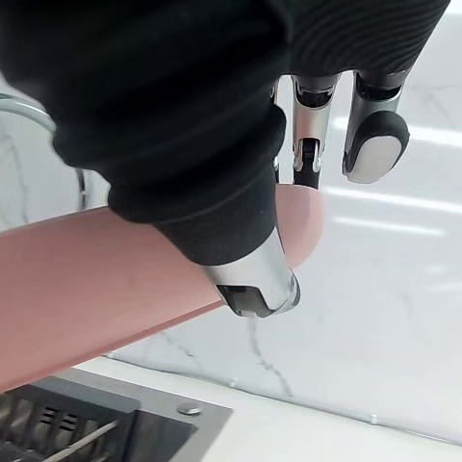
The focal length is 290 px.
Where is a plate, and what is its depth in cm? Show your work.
Position in the image: (79, 279)
Edges: (49, 219), (95, 355)
Span in pixels = √((95 − 49)² + (355 − 219)²) = 144 px
Physical span ≈ 4.6 cm
Depth = focal length × physical span / span in pixels = 290 × 4.6 / 144 = 9.3 cm
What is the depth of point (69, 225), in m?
0.091
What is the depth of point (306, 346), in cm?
47.1
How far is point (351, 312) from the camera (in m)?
0.461
